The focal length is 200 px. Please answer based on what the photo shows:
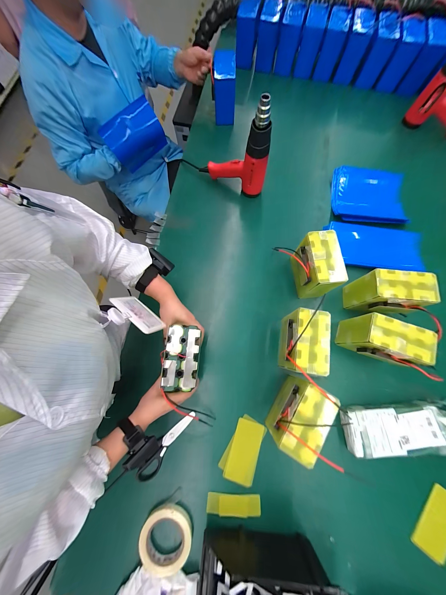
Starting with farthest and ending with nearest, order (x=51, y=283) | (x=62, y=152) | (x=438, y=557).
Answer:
1. (x=62, y=152)
2. (x=438, y=557)
3. (x=51, y=283)

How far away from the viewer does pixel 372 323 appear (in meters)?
0.455

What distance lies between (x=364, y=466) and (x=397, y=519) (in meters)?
0.105

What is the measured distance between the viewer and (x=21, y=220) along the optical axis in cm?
20.5

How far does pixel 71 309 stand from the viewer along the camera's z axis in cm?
25.9

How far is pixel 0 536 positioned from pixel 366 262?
85.3 centimetres

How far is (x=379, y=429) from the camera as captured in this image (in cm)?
48.2

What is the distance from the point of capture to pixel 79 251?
1.026 ft

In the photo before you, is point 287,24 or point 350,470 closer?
point 350,470

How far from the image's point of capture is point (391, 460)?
1.675 feet

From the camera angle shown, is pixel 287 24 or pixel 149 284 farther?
pixel 287 24

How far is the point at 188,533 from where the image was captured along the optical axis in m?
0.455

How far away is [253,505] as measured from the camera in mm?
476

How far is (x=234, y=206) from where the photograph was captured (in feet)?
2.354

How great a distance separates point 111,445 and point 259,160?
2.558 feet

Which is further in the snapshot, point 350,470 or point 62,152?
point 62,152

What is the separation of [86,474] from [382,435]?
627 millimetres

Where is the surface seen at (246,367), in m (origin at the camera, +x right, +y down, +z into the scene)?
(0.069, 0.205, 0.586)

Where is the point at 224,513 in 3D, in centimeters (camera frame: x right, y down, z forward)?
(0.5, 51.0, 47.5)

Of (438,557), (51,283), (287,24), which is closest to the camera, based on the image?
(51,283)

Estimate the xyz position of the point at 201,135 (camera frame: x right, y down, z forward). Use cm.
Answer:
(-10.1, -75.0, 92.8)

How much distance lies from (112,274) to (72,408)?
0.265m

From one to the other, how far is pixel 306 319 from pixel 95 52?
3.325 ft
